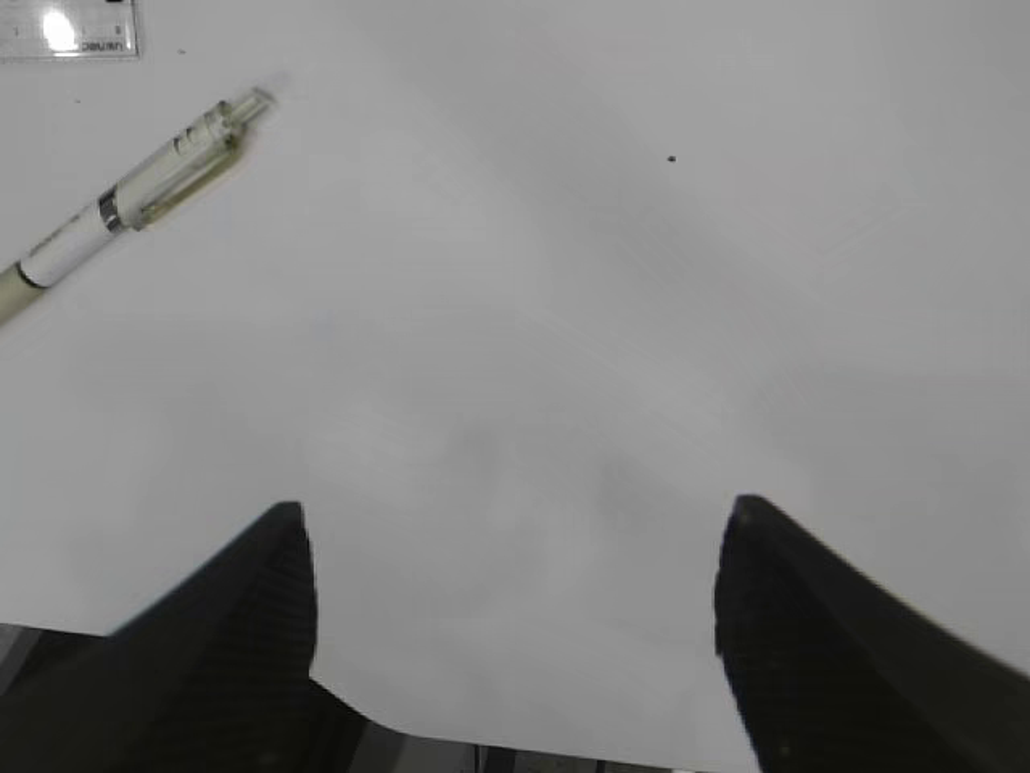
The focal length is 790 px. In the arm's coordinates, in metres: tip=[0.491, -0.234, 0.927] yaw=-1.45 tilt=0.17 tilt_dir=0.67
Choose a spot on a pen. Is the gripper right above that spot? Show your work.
Pen: pixel (129, 200)
Spot straight below the gripper: (540, 316)
Error right in the picture ≈ -0.127 m
Error up in the picture ≈ 0.036 m
Picture right, in the arm's axes = (cos(yaw), sin(yaw)) = (cos(-1.45), sin(-1.45)) = (0.121, -0.993)
Picture up, in the arm's axes = (-sin(yaw), cos(yaw)) = (0.993, 0.121)
Move = error right · picture right + error up · picture up = -0.127 · (0.121, -0.993) + 0.036 · (0.993, 0.121) = (0.020, 0.130) m
New position = tip + move = (0.491, -0.234) + (0.020, 0.130) = (0.511, -0.104) m
Length of the move = √(0.020² + 0.130²) = 0.132 m
Lined up (within 0.02 m)? 0.132 ≥ 0.02, so no
